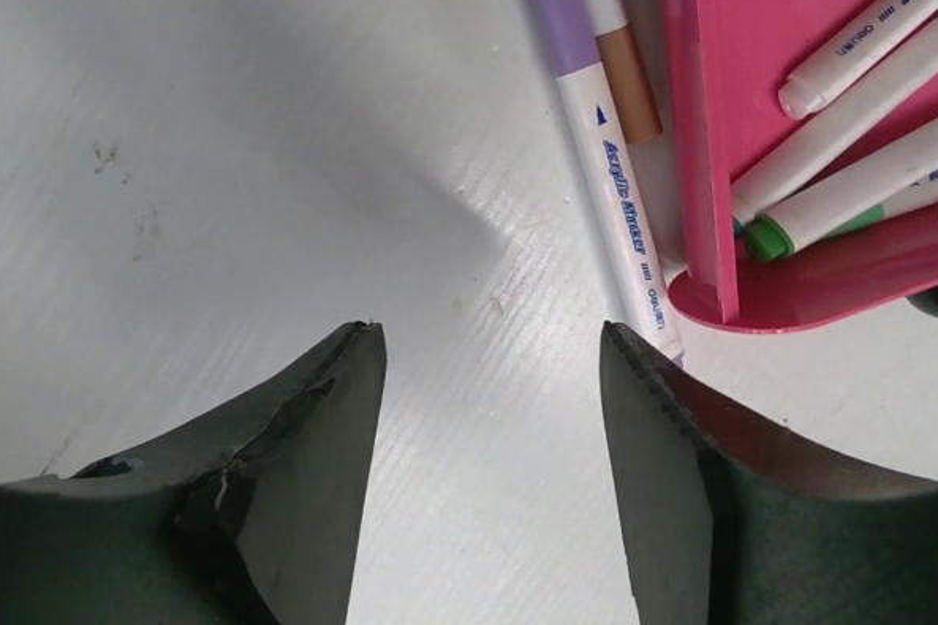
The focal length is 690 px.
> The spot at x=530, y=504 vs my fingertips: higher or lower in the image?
The spot at x=530, y=504 is lower in the image.
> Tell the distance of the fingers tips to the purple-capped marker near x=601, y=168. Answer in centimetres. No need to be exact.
approx 6 centimetres
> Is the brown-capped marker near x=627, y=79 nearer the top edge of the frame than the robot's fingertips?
Yes.
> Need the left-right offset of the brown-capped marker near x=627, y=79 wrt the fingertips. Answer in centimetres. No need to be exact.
Looks like 3 centimetres right.
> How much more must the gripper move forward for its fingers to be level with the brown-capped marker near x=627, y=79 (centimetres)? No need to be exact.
About 7 centimetres, forward only.
